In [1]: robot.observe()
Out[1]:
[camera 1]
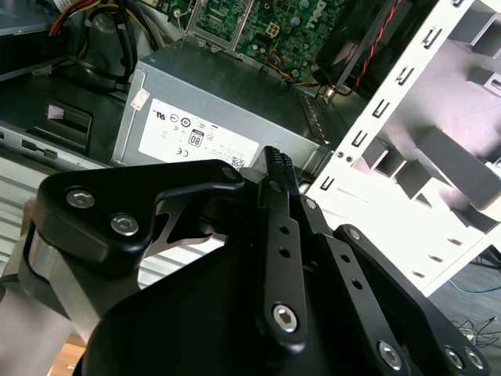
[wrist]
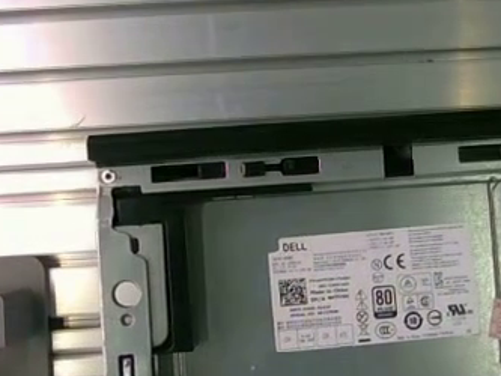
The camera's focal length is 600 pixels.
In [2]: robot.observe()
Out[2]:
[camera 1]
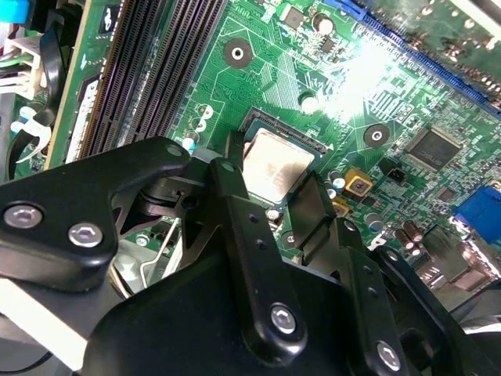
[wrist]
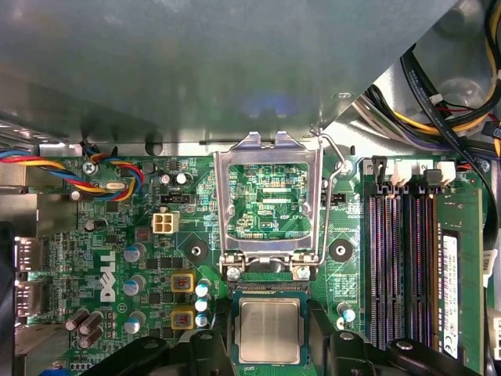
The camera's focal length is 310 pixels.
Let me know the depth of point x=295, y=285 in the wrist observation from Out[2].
6.0 inches
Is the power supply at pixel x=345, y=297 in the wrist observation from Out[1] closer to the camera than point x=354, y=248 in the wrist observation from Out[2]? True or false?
False
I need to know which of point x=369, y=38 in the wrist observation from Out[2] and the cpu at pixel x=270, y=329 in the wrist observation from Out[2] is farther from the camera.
The cpu at pixel x=270, y=329 in the wrist observation from Out[2]
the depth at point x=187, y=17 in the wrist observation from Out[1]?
15.5 inches
